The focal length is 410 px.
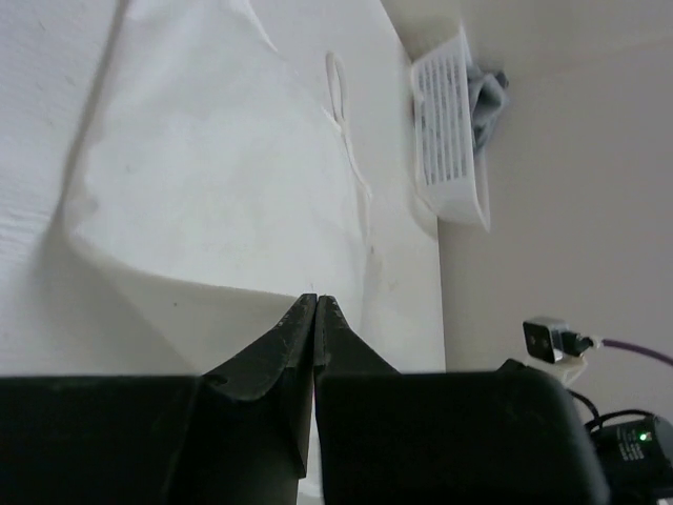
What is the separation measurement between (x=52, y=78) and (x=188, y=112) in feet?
0.28

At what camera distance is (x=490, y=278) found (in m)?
0.87

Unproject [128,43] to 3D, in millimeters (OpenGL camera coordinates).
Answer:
(-111, 119, -226)

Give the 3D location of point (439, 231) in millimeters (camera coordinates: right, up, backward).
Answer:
(252, 60, -936)

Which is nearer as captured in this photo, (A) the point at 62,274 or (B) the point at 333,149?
(A) the point at 62,274

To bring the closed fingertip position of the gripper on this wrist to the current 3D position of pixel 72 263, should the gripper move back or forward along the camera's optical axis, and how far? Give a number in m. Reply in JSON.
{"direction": "forward", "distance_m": 0.038}

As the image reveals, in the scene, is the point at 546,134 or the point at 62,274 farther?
the point at 546,134

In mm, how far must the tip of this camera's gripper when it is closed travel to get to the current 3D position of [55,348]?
121

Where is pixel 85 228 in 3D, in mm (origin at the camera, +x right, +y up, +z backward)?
(-116, 14, -195)

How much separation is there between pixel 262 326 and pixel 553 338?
11.43 inches

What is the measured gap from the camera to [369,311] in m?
0.50

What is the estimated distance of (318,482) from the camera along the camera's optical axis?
0.241 ft

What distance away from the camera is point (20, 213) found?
0.17 metres

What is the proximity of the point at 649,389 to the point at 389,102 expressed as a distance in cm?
66.0

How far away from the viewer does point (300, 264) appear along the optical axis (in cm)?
36.7

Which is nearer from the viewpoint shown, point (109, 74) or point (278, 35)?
point (109, 74)

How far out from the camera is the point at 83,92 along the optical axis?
200 mm

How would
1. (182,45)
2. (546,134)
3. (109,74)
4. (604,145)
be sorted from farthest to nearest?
1. (546,134)
2. (604,145)
3. (182,45)
4. (109,74)

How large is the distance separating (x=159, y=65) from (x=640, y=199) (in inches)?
33.66

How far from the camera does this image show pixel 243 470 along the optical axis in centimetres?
4.7

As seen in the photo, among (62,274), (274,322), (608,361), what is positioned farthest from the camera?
(608,361)

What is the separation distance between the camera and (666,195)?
73.9 centimetres

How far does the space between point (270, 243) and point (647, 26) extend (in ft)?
2.83

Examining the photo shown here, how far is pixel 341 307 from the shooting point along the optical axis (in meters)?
0.43

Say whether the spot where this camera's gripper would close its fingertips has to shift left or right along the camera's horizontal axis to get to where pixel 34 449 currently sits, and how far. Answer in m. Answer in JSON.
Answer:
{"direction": "left", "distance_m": 0.017}

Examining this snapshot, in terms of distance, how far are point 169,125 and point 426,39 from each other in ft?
2.35

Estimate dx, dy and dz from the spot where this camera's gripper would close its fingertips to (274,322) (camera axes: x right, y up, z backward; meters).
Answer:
(-0.038, -0.034, -0.175)
